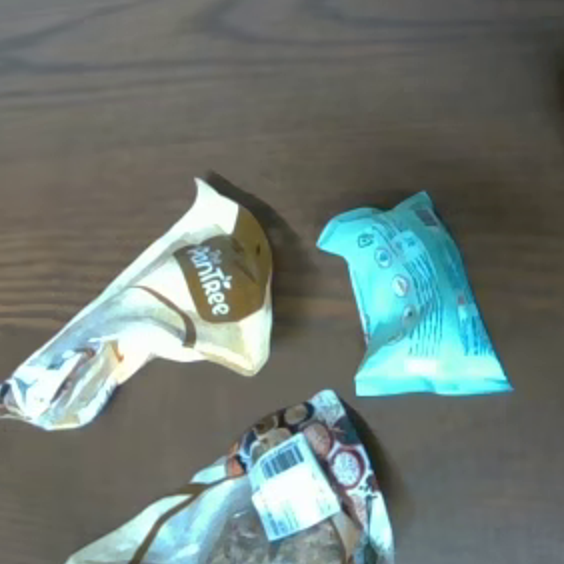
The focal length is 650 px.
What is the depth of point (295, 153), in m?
0.450
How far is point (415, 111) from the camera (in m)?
0.432
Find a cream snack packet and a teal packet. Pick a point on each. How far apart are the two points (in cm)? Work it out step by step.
Cream snack packet: pixel (183, 307), depth ≈ 38.3 cm
Teal packet: pixel (433, 357), depth ≈ 34.1 cm
Difference across the image ≈ 13.5 cm
Depth difference = 38.3 − 34.1 = 4.2 cm
Straight-line distance = √(difference across the image² + depth difference²) = √(13.5² + 4.2²) = 14.1 cm
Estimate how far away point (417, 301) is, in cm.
35.5
